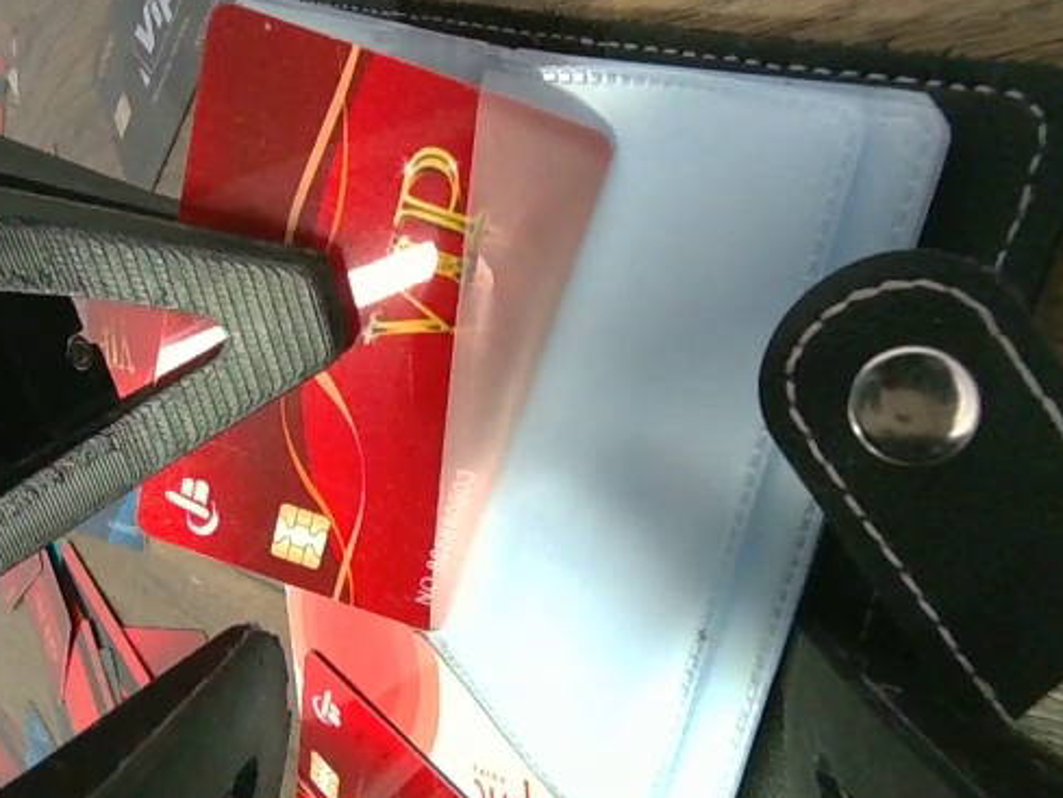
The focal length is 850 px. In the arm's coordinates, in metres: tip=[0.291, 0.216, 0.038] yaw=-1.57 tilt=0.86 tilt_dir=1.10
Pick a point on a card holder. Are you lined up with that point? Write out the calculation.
Card holder: pixel (1016, 133)
Where the gripper would land if it went straight down: (619, 640)
Error right in the image ≈ 0.040 m
Error up in the image ≈ 0.057 m
Image right, in the arm's axes = (cos(yaw), sin(yaw)) = (cos(-1.57), sin(-1.57)) = (0.001, -1.000)
Image up, in the arm's axes = (-sin(yaw), cos(yaw)) = (1.000, 0.001)
Move = error right * image right + error up * image up = 0.040 * (0.001, -1.000) + 0.057 * (1.000, 0.001) = (0.057, -0.040) m
New position = tip + move = (0.291, 0.216) + (0.057, -0.040) = (0.348, 0.176) m
Length of the move = sqrt(0.057^2 + (-0.040)^2) = 0.070 m
Lined up (within 0.02 m)? 0.070 >= 0.02, so no
